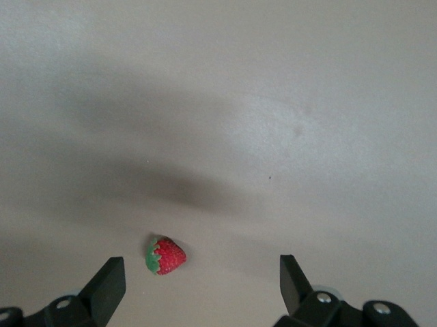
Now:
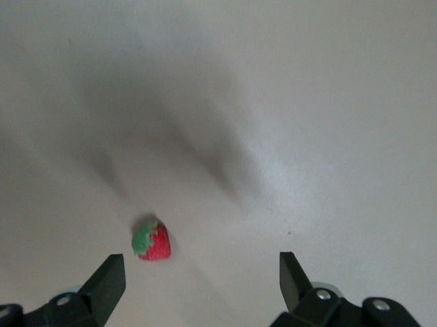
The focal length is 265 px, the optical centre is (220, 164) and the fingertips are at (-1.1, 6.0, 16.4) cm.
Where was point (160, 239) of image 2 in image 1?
[169, 252]
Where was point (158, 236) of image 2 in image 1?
[166, 249]
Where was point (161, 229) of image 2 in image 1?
[167, 242]
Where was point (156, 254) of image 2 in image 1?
[167, 267]
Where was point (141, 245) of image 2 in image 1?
[154, 263]
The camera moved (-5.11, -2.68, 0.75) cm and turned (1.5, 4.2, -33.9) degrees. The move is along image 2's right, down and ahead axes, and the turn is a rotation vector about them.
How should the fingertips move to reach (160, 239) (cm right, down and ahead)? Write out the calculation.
Match in image 1: (169, 252)
Lens distortion: small
Corrected for the turn = (169, 252) rotated by (-1.5, -4.2, 33.9) degrees = (105, 211)
Parallax in x = 105 - 160 = -55 px
Pixels from centre = 105 - 220 = -115 px
Depth = (focal length * move right - pixels from centre * move ahead) / parallax = (265 * (-5.11) - (-115) * 0.75) / (-55) = (-1354.15 - (-86.25)) / (-55) = -1267.9 / (-55) = 23.1 cm
Right of the camera = (x - centre x) * depth / focal length = (160 - 220) * 23.1 / 265 = -5.2 cm
Down from the camera = (y - centre y) * depth / focal length = (239 - 164) * 23.1 / 265 = 6.5 cm
Offset = (right, down, depth) - fingertips = (-5.2, 6.5, 23.1) - (-1.1, 6.0, 16.4) = (-4.1, 0.5, 6.7) cm
Would closing now pinch that exact spot? no
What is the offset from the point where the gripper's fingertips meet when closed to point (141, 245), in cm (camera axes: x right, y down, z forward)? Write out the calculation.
Match in image 1: (154, 263)
Lens distortion: small
Corrected for the turn = (154, 263) rotated by (-1.5, -4.2, 33.9) degrees = (85, 212)
Parallax in x = 85 - 141 = -56 px
Pixels from centre = 85 - 220 = -135 px
Depth = (focal length * move right - pixels from centre * move ahead) / parallax = (265 * (-5.11) - (-135) * 0.75) / (-56) = (-1354.15 - (-101.25)) / (-56) = -1252.9 / (-56) = 22.4 cm
Right of the camera = (x - centre x) * depth / focal length = (141 - 220) * 22.4 / 265 = -6.7 cm
Down from the camera = (y - centre y) * depth / focal length = (245 - 164) * 22.4 / 265 = 6.8 cm
Offset = (right, down, depth) - fingertips = (-6.7, 6.8, 22.4) - (-1.1, 6.0, 16.4) = (-5.6, 0.8, 6.0) cm
Would closing now pinch that exact spot? no
